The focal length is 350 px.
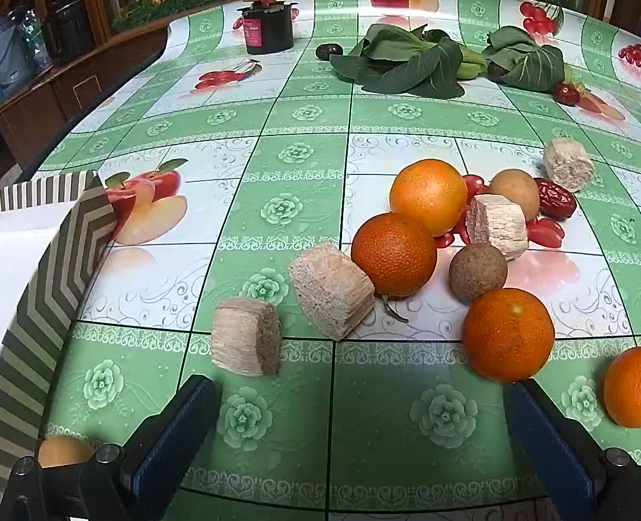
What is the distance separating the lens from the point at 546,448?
0.07 m

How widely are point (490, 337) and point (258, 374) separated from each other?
7.4 centimetres

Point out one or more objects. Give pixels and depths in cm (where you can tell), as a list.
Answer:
- dark jar [268,28]: 32.7 cm
- striped box [55,280]

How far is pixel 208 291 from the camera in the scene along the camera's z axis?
0.14 meters

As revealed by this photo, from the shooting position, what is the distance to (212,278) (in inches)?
5.81

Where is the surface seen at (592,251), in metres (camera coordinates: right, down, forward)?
(0.137, -0.007, 0.138)

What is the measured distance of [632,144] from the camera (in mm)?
211

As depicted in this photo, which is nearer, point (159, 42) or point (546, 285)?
point (546, 285)

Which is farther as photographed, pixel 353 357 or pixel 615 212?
pixel 615 212

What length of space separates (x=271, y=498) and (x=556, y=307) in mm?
132

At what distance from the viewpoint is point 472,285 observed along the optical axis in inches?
4.61

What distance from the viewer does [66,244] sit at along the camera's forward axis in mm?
135

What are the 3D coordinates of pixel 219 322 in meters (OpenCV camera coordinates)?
(-0.033, 0.019, 0.107)

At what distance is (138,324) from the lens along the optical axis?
0.447 ft

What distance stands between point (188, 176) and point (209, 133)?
0.05 metres

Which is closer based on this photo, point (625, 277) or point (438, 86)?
point (625, 277)

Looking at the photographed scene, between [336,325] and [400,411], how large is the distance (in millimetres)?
36

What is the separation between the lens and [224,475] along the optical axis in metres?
0.10
